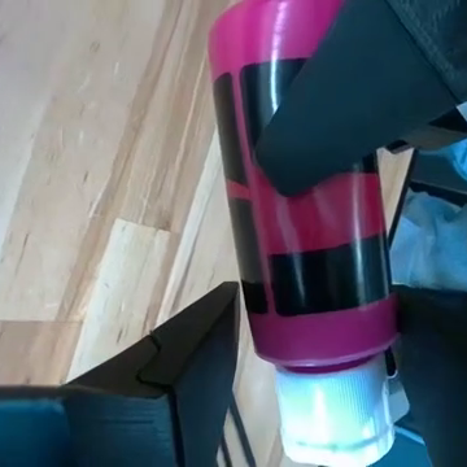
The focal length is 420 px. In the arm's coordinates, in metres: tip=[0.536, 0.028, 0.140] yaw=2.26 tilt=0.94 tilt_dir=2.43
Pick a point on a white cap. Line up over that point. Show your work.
White cap: pixel (337, 415)
Where the gripper would land: (75, 247)
Gap right in the image ≈ -0.015 m, ignoring height (the point only appears right of the landing spot because of the viewpoint)
Gap up in the image ≈ -0.016 m
Image right, in the arm's axes = (cos(yaw), sin(yaw)) = (cos(2.26), sin(2.26)) = (-0.636, 0.772)
Image up, in the arm's axes = (-sin(yaw), cos(yaw)) = (-0.772, -0.636)
Move = gap right × image right + gap up × image up = -0.015 × (-0.636, 0.772) + (-0.016) × (-0.772, -0.636) = (0.022, -0.001) m
Target = tip + move = (0.536, 0.028) + (0.022, -0.001) = (0.558, 0.027) m
Distance to move = √(0.022² + (-0.001)²) = 0.022 m
Lined up before moving (within 0.02 m)? 0.022 ≥ 0.02, so no
